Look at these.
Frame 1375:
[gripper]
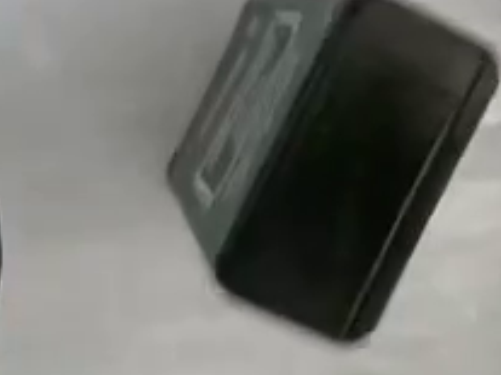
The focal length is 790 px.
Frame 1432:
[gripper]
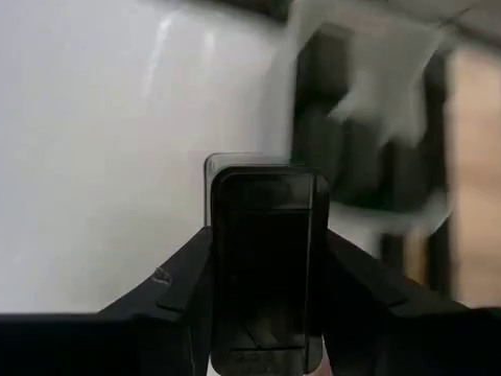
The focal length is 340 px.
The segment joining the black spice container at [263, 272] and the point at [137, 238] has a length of 22.5 centimeters.
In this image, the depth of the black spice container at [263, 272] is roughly 8.8 centimeters.
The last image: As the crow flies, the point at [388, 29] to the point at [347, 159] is 15.5 centimeters.
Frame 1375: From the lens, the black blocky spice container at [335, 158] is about 14.2 centimeters away.
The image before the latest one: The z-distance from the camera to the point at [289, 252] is 14.5 centimeters.
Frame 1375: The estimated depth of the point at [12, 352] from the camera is 23.1 centimeters.
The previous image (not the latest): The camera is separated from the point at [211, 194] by 16.6 centimeters.
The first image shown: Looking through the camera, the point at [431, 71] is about 14.1 centimeters away.
